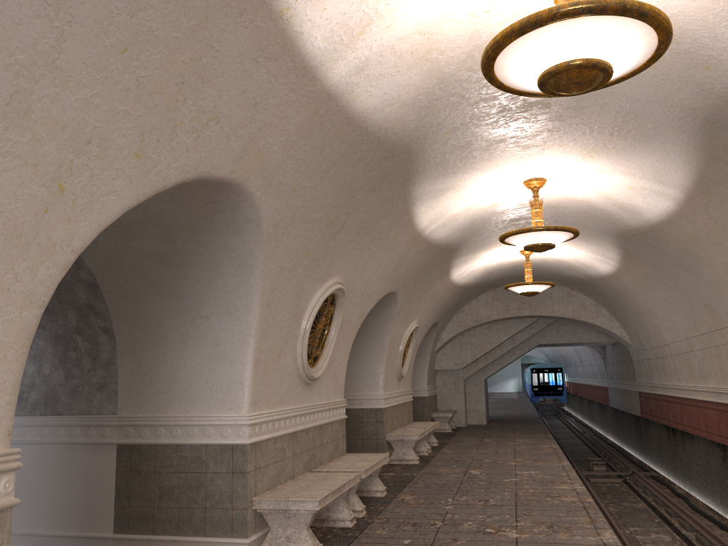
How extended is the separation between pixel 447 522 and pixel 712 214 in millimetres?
4628

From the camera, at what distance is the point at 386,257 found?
8.45 metres

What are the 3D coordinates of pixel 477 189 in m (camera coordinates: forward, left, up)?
(8.17, -1.47, 1.08)

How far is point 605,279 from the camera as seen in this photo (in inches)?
544

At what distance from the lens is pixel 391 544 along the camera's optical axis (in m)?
5.78

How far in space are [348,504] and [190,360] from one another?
2612mm

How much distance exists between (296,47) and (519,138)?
360 centimetres

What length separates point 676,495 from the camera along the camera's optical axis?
42.2ft

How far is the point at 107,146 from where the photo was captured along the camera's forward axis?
3.10 meters

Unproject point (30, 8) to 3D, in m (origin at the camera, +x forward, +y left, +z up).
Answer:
(2.39, 1.26, 1.01)

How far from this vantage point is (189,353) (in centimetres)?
571

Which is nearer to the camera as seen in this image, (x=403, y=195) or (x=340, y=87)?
(x=340, y=87)

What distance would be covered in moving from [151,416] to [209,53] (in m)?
3.61

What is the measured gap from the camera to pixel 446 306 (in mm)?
15378

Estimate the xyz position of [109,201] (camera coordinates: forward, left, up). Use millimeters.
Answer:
(3286, 1328, 372)

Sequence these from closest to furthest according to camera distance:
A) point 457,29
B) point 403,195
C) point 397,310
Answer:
point 457,29 < point 403,195 < point 397,310

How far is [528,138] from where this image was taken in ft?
22.1

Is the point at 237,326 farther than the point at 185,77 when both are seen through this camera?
Yes

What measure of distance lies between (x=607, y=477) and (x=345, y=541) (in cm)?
1230

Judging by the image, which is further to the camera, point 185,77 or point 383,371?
point 383,371

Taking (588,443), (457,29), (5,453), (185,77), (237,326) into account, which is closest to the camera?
(5,453)

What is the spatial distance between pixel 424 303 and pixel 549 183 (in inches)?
194

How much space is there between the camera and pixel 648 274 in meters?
11.2
